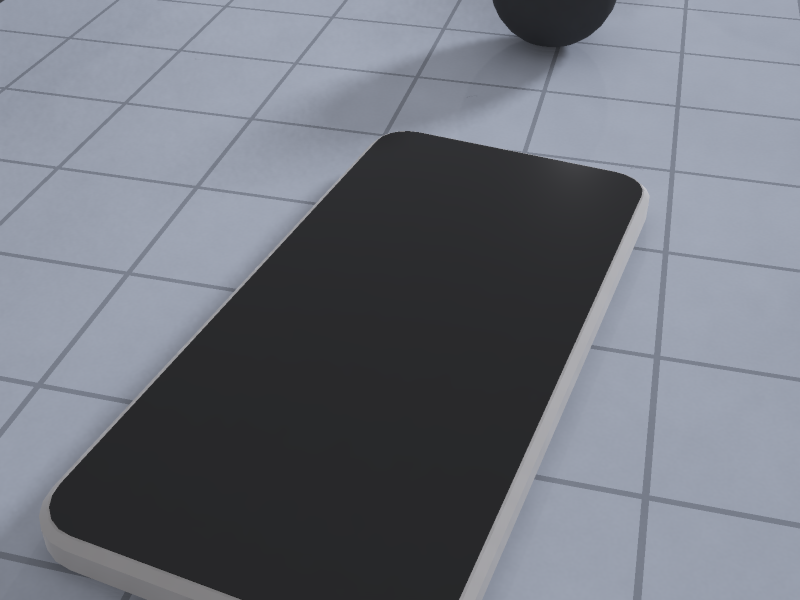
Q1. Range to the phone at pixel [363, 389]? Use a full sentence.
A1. The camera's distance to the phone at pixel [363, 389] comes out to 0.200m.

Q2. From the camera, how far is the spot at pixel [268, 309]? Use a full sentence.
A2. As far as I can tell, the spot at pixel [268, 309] is 0.220m from the camera.

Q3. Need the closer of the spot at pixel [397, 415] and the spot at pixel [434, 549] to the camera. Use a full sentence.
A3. The nearer to the camera, of the spot at pixel [397, 415] and the spot at pixel [434, 549], is the spot at pixel [434, 549].

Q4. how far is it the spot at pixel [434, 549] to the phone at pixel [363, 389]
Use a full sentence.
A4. The spot at pixel [434, 549] and the phone at pixel [363, 389] are 0.041m apart.

